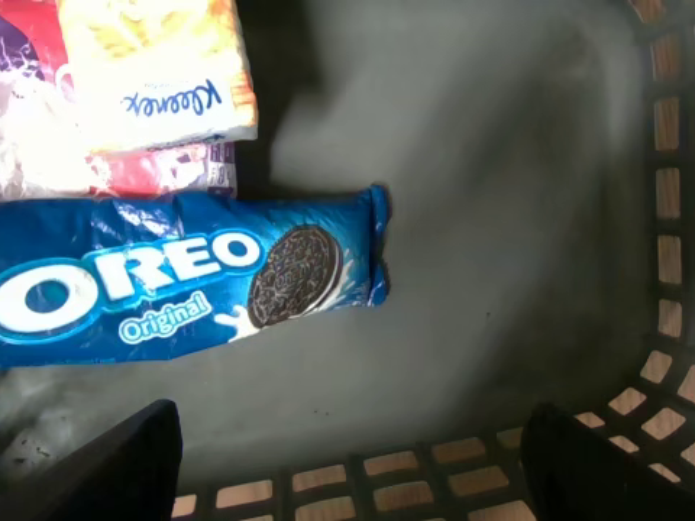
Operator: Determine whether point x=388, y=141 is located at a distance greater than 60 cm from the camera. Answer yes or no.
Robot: no
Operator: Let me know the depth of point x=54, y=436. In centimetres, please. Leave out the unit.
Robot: 23.1
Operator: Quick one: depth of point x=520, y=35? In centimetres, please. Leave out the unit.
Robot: 24.1
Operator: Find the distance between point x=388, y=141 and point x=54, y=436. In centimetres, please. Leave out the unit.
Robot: 22.2
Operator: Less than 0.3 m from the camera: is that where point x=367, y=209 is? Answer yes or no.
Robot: yes
